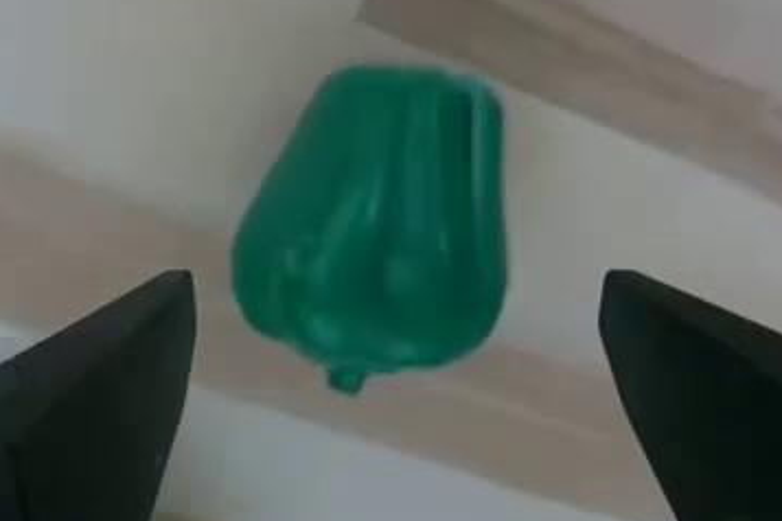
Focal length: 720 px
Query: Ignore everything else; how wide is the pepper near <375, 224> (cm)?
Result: around 4.4 cm
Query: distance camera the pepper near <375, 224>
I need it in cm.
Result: around 11.1 cm
